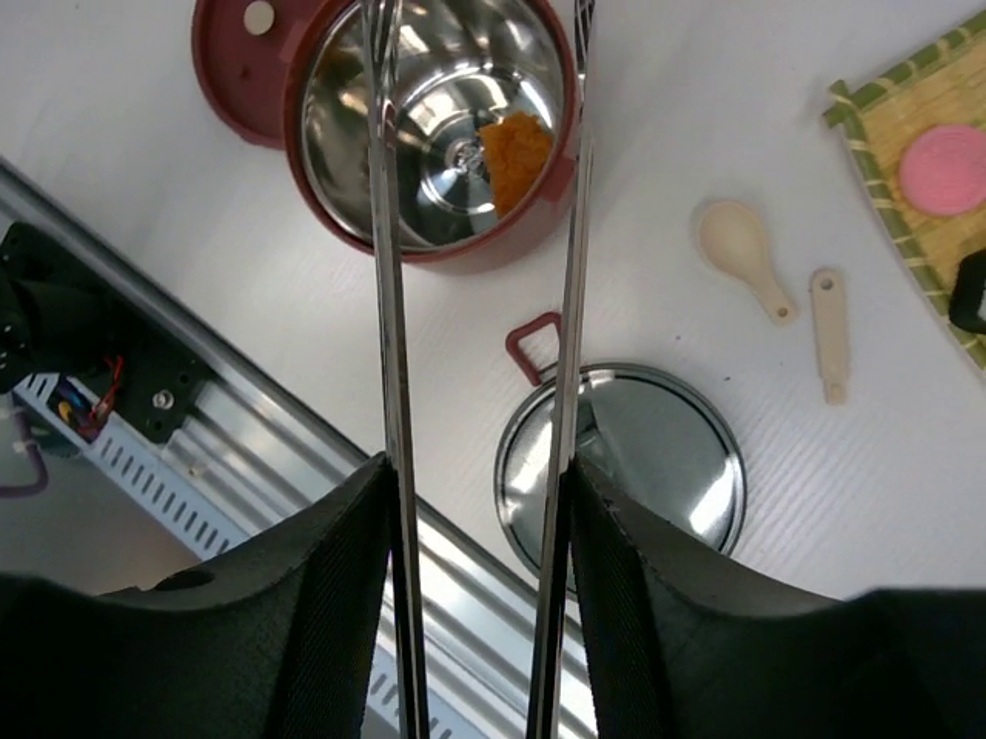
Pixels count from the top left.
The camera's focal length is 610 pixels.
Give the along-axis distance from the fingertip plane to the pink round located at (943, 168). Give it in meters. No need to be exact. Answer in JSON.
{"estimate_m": 0.19}

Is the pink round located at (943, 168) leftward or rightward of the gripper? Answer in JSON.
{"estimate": "right"}

